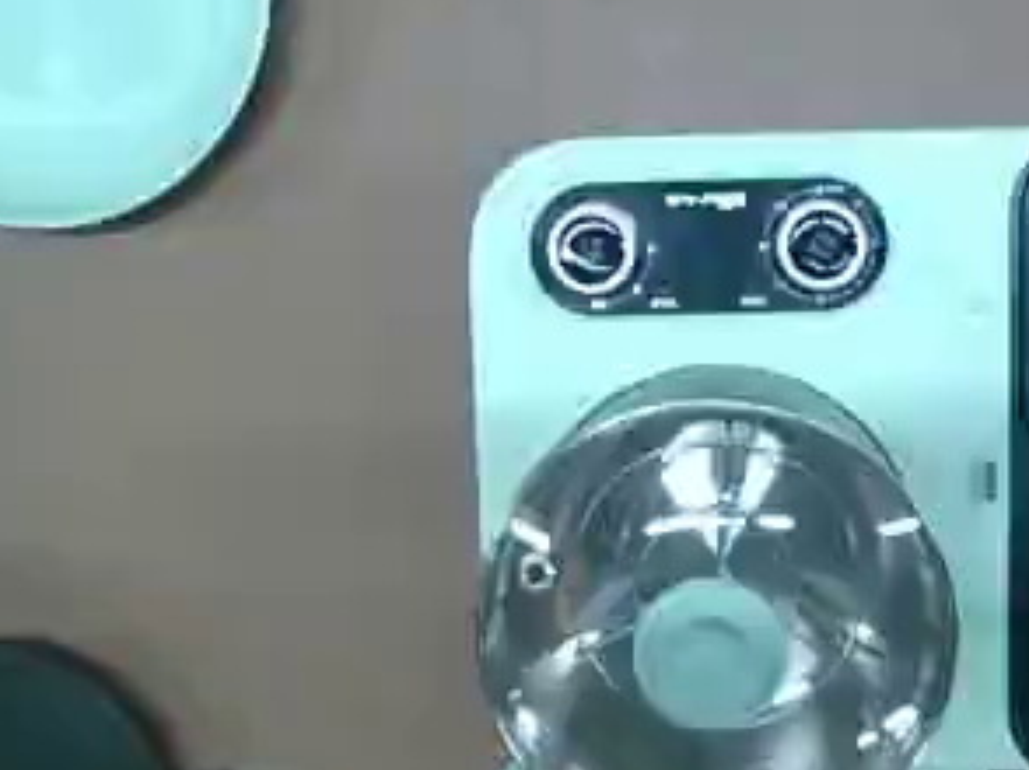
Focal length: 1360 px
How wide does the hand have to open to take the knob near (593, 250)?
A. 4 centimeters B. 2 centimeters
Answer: A
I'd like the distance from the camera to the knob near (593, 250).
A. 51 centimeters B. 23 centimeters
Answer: A
